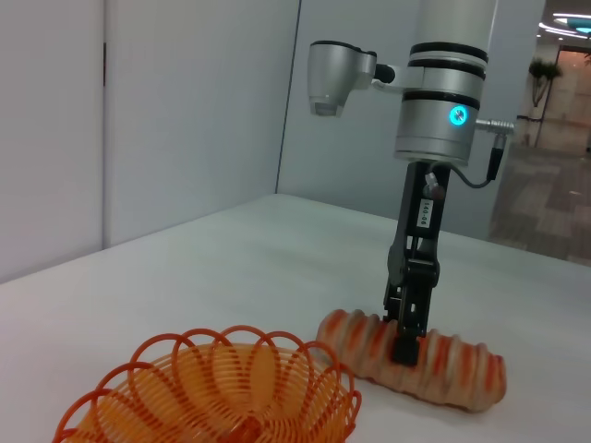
Give the 3D distance separating the surface at x=337, y=402 and the surface at x=165, y=190. Measure in cm. Roughly is fine. Answer in a sentence.
Answer:
It's about 42 cm.
Which sits further from the lens, the surface at x=165, y=190 or the surface at x=188, y=304? Answer in a sentence.
Answer:
The surface at x=165, y=190 is the more distant one.
What's the depth of the surface at x=337, y=402 in this frame? Measure in cm. Roughly is fine. Tell me briefly.
Answer:
Looks like 31 cm.
Say the depth of the surface at x=23, y=112. Measure in cm. Roughly is fine. Answer in a sentence.
Answer:
Its depth is about 48 cm.
